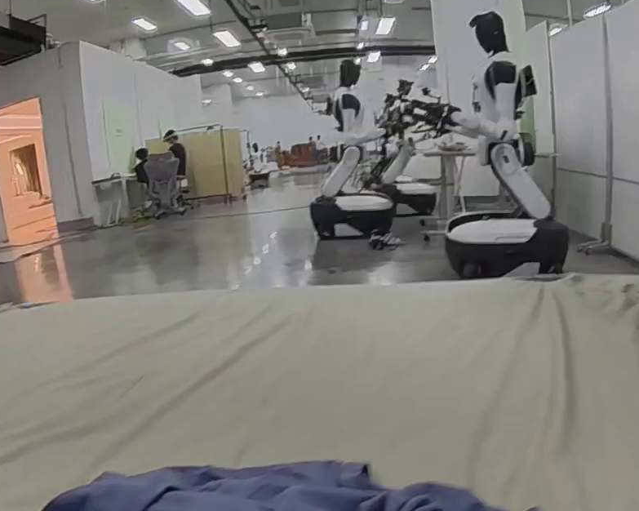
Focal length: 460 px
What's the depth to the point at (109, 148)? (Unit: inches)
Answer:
287.0 in
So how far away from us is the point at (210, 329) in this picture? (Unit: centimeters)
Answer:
85.2 cm
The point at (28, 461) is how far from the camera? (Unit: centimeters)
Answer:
44.3 cm
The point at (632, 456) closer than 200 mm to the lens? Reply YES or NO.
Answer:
NO
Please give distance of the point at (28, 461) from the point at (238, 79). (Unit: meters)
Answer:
8.134 m
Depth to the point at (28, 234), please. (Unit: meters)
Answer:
6.982 m
